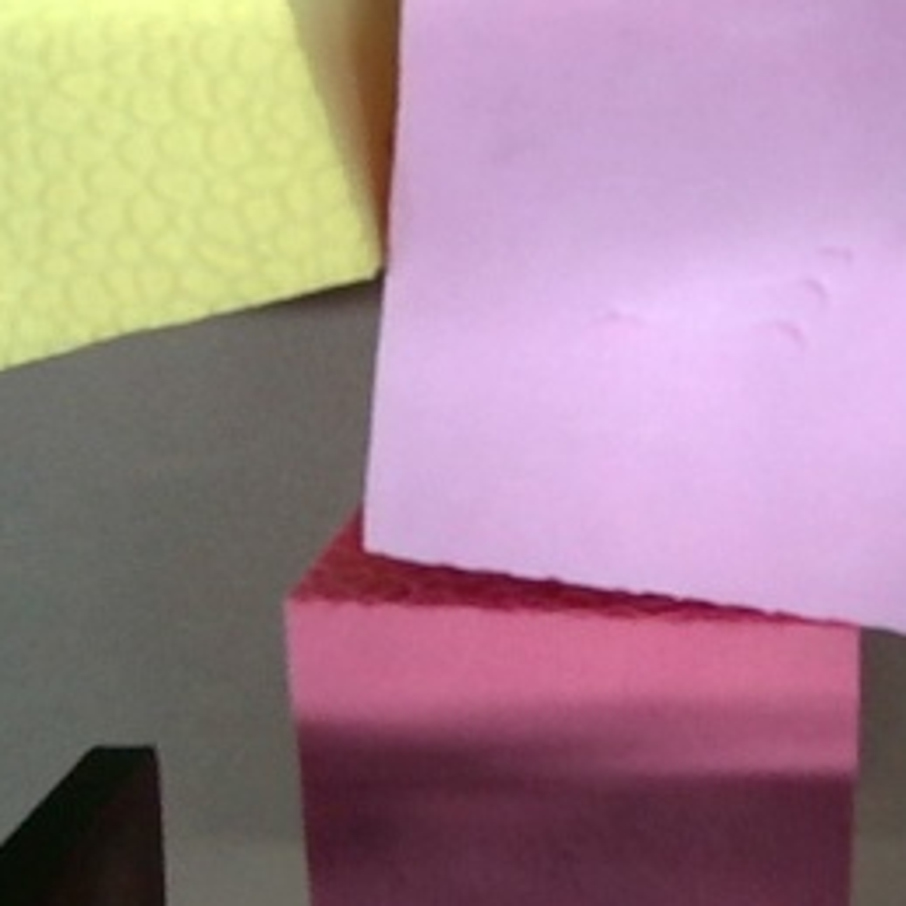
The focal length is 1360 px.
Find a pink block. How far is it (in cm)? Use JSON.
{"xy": [578, 799], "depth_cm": 14.3}
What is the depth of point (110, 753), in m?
0.144
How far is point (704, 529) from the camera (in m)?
0.134
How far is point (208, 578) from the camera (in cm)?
20.8
